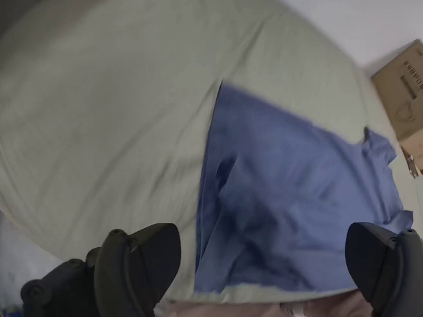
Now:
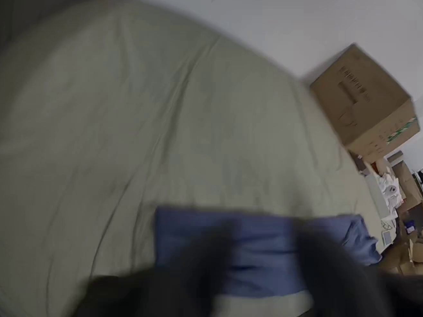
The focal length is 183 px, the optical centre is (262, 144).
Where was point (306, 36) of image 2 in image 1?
[371, 25]
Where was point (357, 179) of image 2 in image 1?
[407, 177]
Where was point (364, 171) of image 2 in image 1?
[414, 173]
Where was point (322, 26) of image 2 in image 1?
[387, 18]
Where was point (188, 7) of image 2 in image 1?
out of view
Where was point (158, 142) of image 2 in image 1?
[229, 65]
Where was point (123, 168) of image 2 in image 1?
[190, 73]
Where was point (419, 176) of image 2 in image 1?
out of view
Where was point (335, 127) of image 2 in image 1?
[392, 120]
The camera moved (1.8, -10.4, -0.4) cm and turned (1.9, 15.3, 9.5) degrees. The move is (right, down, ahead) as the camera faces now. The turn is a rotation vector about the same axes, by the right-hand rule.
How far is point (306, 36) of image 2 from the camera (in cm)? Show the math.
Match in image 1: (371, 25)
Lens distortion: too large to triangulate
Depth: about 100.7 cm
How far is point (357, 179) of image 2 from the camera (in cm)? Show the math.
Match in image 1: (407, 177)
Lens distortion: too large to triangulate
Depth: about 86.0 cm
